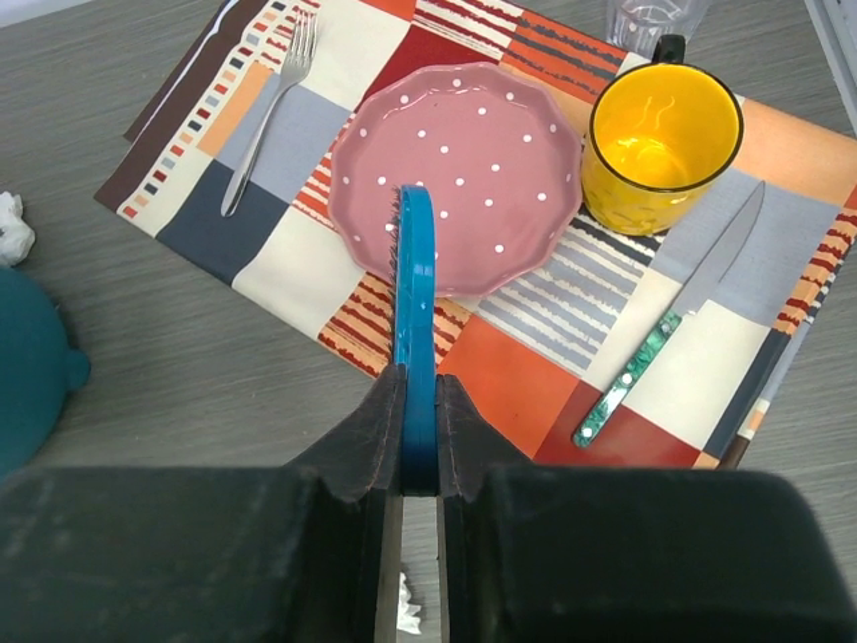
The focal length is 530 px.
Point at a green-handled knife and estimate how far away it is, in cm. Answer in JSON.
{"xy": [730, 241], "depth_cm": 37.5}
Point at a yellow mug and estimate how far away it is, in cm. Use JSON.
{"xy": [664, 133], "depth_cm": 37.7}
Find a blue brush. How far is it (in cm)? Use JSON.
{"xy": [411, 260], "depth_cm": 16.6}
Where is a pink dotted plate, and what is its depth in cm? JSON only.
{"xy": [472, 133], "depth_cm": 41.8}
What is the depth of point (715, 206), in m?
0.383
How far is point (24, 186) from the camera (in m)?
0.497
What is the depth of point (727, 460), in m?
0.343
